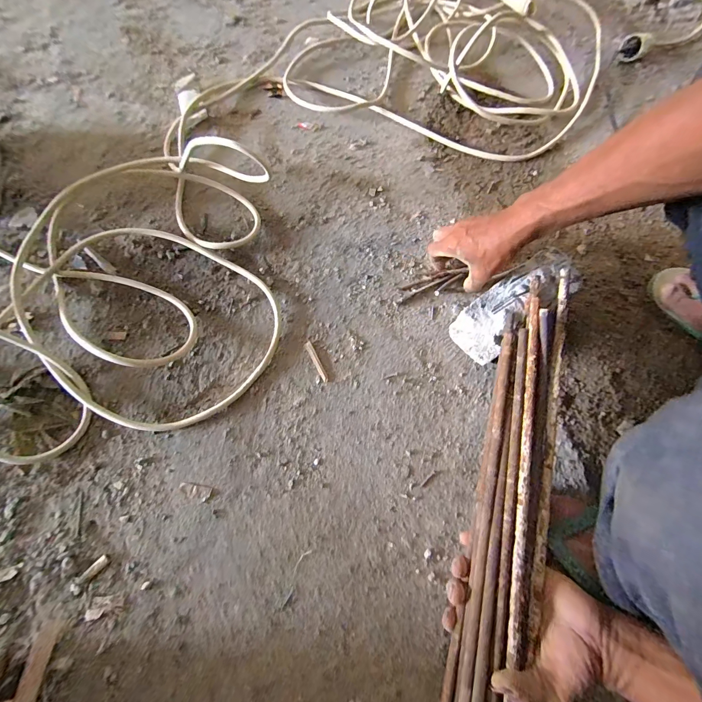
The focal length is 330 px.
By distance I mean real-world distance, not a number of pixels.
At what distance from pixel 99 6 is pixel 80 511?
1013mm

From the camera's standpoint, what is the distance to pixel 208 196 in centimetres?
55.2

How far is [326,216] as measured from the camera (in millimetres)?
560

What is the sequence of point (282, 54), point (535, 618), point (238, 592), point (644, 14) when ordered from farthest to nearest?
1. point (644, 14)
2. point (282, 54)
3. point (238, 592)
4. point (535, 618)

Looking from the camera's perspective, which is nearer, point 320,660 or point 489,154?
point 320,660

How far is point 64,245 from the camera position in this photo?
0.503 m

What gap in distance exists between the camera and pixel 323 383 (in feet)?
1.512

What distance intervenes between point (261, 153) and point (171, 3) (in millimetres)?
494

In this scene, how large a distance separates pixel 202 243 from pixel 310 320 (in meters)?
0.205

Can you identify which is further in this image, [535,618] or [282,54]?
[282,54]

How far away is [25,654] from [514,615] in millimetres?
480

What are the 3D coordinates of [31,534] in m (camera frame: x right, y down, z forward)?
(-0.359, 0.207, 0.376)

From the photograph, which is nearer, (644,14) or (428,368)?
(428,368)

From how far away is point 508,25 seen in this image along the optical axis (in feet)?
2.298

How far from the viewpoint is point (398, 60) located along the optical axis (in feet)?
2.264

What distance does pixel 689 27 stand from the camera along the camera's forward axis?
79.4cm

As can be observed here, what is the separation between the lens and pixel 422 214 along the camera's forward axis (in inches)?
22.35

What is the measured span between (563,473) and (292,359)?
389mm

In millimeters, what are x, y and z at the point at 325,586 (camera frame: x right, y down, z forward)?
(-29, 261, 371)

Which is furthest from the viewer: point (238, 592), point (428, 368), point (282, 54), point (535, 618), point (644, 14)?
point (644, 14)

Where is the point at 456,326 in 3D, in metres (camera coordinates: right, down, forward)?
(0.147, -0.034, 0.470)

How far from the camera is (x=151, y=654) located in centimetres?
33.9

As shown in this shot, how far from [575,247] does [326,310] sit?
1.411 ft
